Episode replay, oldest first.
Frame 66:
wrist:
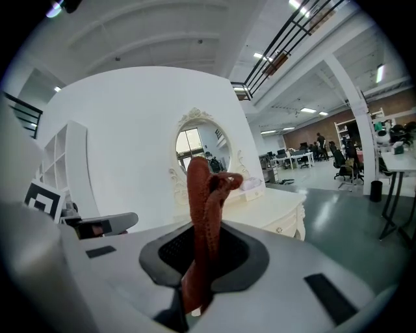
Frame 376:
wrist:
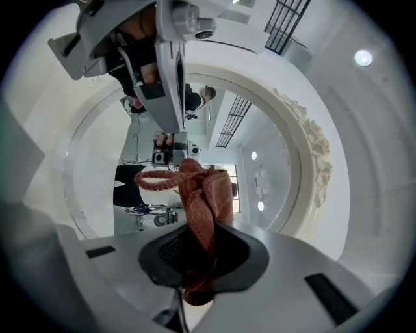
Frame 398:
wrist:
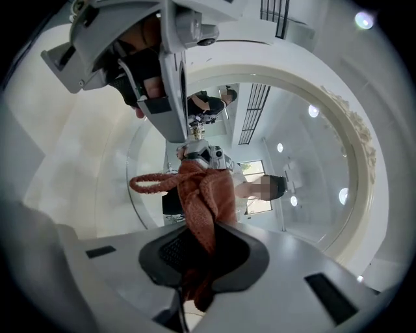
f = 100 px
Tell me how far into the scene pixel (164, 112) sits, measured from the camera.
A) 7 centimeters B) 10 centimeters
A
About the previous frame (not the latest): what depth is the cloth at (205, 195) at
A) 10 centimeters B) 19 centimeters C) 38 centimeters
A
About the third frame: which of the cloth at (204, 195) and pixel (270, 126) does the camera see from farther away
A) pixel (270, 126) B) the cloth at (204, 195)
A
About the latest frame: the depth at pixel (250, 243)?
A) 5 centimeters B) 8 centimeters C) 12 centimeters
A
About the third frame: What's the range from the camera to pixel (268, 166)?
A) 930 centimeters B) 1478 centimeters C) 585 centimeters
C
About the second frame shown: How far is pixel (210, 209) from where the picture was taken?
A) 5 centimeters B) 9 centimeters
B
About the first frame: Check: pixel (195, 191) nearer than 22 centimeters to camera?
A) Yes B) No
A
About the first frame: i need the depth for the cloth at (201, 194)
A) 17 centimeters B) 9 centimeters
B
